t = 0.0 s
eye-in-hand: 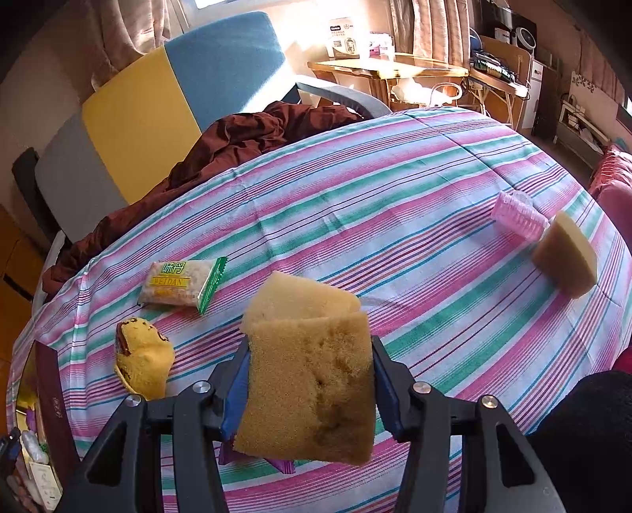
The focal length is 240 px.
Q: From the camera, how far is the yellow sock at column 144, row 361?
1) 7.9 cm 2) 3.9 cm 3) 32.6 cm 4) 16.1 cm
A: 4) 16.1 cm
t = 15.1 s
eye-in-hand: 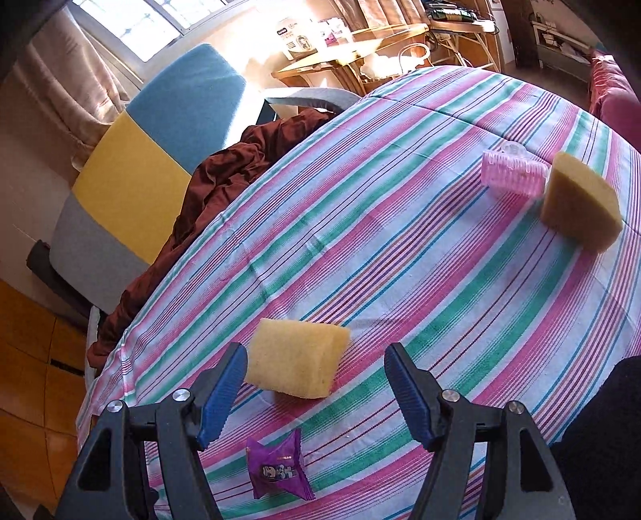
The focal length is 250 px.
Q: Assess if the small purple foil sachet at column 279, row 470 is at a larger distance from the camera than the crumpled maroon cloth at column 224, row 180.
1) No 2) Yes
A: 1) No
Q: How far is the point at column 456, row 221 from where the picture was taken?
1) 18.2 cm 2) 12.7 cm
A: 1) 18.2 cm
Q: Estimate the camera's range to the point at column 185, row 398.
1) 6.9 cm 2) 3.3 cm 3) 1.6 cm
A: 1) 6.9 cm
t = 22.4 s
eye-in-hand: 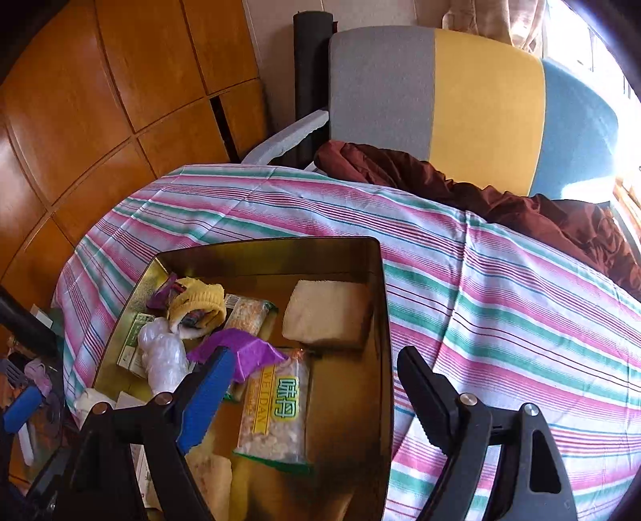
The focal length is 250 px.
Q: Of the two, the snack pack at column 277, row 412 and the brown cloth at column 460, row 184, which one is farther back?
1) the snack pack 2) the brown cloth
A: 2) the brown cloth
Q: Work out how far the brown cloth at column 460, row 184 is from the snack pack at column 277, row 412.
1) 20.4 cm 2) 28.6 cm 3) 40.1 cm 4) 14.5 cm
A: 3) 40.1 cm
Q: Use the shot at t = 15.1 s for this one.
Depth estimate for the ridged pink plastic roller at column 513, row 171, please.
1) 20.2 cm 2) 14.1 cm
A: 2) 14.1 cm
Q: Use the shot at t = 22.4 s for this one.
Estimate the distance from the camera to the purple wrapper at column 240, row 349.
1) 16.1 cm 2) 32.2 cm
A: 1) 16.1 cm
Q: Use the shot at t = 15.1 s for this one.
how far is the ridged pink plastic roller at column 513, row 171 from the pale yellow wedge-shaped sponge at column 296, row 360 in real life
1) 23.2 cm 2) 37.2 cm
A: 1) 23.2 cm
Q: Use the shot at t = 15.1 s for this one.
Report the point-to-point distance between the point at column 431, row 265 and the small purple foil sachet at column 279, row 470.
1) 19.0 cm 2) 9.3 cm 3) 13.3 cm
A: 1) 19.0 cm
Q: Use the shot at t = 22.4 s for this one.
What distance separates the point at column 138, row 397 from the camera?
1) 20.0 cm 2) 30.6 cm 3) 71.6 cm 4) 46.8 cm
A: 1) 20.0 cm
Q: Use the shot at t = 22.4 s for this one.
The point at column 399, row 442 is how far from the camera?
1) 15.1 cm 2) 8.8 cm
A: 1) 15.1 cm
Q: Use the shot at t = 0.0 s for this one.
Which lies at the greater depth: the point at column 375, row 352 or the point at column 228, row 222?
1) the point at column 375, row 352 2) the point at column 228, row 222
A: 2) the point at column 228, row 222
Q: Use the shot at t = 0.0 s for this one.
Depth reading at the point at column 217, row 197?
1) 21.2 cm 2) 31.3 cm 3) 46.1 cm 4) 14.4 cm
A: 2) 31.3 cm
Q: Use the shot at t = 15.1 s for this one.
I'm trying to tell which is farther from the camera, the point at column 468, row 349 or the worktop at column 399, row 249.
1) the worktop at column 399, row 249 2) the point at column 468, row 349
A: 1) the worktop at column 399, row 249
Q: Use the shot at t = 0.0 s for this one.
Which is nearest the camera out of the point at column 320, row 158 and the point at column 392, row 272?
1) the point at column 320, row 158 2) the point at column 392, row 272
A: 2) the point at column 392, row 272
